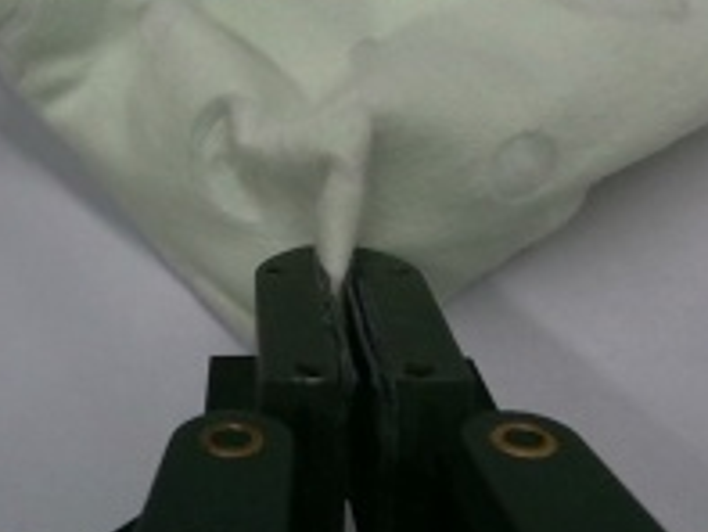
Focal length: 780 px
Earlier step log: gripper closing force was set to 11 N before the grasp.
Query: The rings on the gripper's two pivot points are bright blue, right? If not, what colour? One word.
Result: Brass
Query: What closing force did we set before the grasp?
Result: The closing force was set to 11 N.
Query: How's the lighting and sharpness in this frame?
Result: Dim and a bit blurry
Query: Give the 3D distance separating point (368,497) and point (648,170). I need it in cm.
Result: 7.4 cm.
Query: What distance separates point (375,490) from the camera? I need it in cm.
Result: 7.8 cm.
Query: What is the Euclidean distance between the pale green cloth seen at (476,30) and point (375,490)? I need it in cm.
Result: 6.7 cm.
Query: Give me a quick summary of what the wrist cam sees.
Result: A dark two-jaw gripper is pinching a fold of pale fabric that lies on a light, whitish surface.
